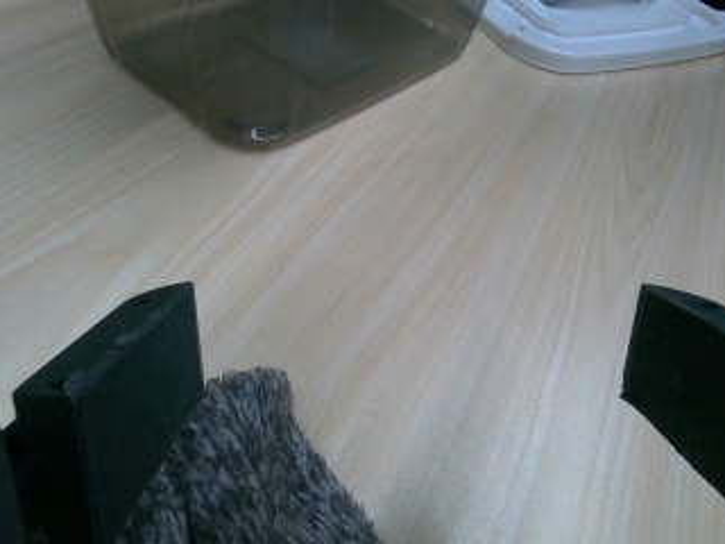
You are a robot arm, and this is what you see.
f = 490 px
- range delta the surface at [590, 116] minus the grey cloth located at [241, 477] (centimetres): 18.6
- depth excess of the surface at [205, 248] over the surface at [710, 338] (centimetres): 12.4
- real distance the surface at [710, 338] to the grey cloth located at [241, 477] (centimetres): 9.6
